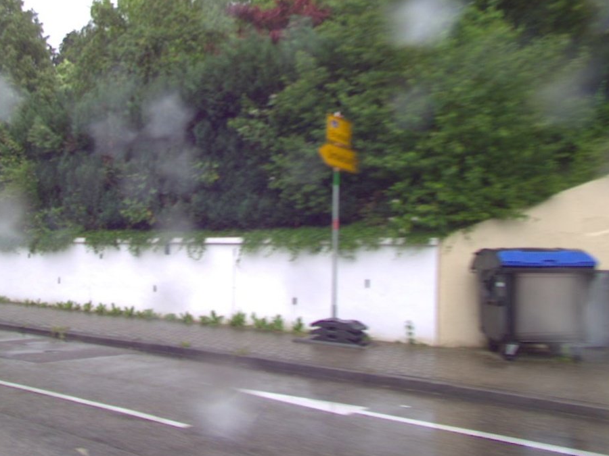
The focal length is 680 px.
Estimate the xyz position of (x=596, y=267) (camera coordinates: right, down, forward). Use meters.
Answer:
(3.60, 0.49, 9.44)

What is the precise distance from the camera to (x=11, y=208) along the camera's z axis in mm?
16408

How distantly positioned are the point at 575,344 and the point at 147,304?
7.57m

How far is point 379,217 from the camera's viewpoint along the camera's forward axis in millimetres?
11310

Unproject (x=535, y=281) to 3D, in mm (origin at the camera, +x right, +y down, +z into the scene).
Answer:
(2894, 672, 9448)

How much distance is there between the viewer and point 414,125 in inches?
430

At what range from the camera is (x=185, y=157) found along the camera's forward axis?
44.4ft

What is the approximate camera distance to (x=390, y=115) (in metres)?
10.5

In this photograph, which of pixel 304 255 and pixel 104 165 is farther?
pixel 104 165

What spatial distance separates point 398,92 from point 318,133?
4.66 feet

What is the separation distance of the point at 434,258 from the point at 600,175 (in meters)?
2.72

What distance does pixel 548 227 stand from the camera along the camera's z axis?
1078 centimetres

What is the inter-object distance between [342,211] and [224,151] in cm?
272

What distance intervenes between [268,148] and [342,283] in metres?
2.83

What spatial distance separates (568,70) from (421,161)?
2390 mm

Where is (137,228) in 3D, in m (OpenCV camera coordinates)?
(-3.52, 0.00, 13.89)

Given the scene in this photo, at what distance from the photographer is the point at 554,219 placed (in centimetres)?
1076

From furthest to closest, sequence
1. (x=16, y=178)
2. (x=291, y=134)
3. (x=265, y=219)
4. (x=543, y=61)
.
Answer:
(x=16, y=178)
(x=265, y=219)
(x=291, y=134)
(x=543, y=61)

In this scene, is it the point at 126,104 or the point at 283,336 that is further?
the point at 126,104

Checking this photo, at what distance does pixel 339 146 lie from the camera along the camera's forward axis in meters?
10.7

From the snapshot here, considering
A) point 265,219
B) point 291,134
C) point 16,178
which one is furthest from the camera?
point 16,178

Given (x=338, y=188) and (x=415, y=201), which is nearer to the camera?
(x=415, y=201)

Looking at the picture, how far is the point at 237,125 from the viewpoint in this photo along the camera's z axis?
40.6ft
